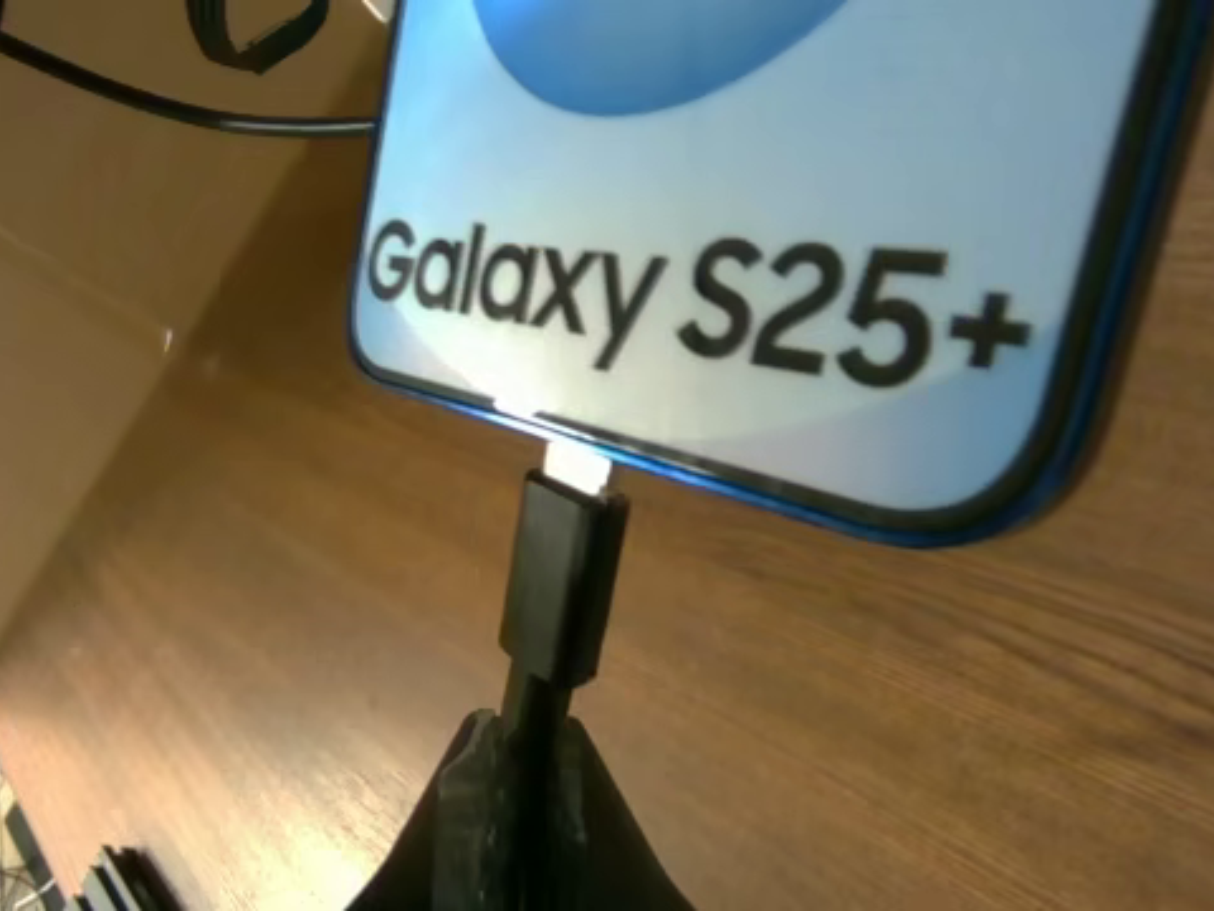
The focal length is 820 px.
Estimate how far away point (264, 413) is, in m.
0.680
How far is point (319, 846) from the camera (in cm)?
44.4
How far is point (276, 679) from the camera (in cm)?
52.3
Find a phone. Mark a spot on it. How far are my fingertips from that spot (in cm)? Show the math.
Where the fingertips would meet: pixel (534, 754), depth ≈ 9.5 cm
Phone: pixel (760, 226), depth ≈ 6.6 cm
Forward = object depth - fingertip depth = 6.6 - 9.5 = -2.9 cm
Right of the fingertips ≈ 1.8 cm
Down from the fingertips ≈ -5.3 cm
Straight-line distance = √(forward² + right² + down²) = √((-2.9)² + 1.8² + (-5.3)²) = 6.3 cm
